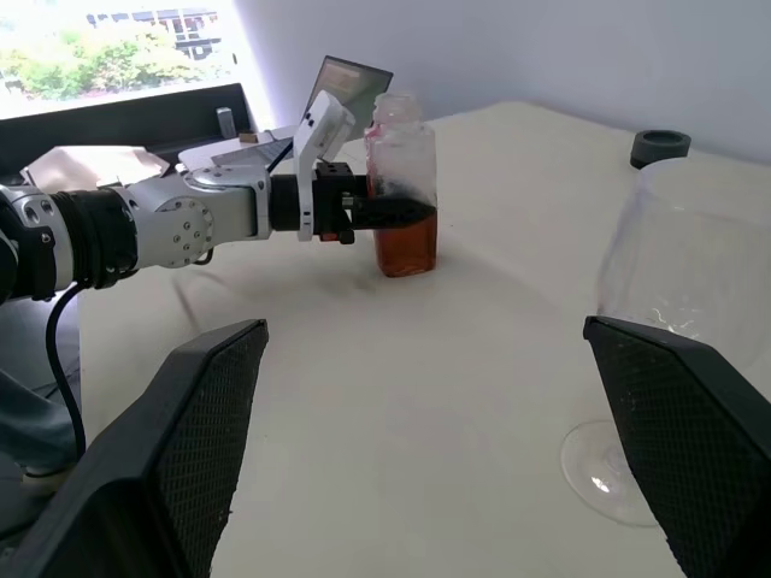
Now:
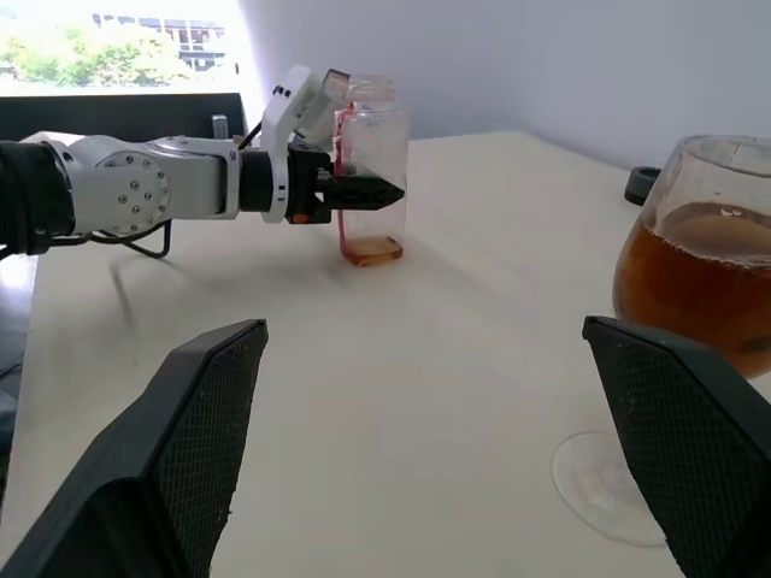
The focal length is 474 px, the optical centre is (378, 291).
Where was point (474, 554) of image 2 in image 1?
[491, 544]
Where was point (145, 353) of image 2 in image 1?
hidden
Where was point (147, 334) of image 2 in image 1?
hidden
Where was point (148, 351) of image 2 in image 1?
hidden
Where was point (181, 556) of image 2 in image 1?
on the gripper
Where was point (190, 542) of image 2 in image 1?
on the gripper
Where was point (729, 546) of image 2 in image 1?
on the gripper
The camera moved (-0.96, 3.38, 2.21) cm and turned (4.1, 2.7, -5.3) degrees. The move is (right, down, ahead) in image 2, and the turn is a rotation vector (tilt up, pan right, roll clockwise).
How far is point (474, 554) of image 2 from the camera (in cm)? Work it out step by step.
Match in image 1: (491, 544)
Lens distortion: small
Without the rotation = (491, 544) rotated by (-4.1, -2.7, 5.3) degrees = (446, 596)
Parallax in y = 596 - 554 = 42 px
Pixels from centre = 596 - 291 = 305 px
Depth = (focal length × move down - pixels from centre × move ahead) / parallax = (474 × 3.38 - 305 × 2.21) / 42 = (1602.12 - 674.05) / 42 = 928.07 / 42 = 22.1 cm
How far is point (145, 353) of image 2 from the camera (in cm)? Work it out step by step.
Match in image 1: hidden, so can't triangulate
Depth by eye ≈ 34.5 cm
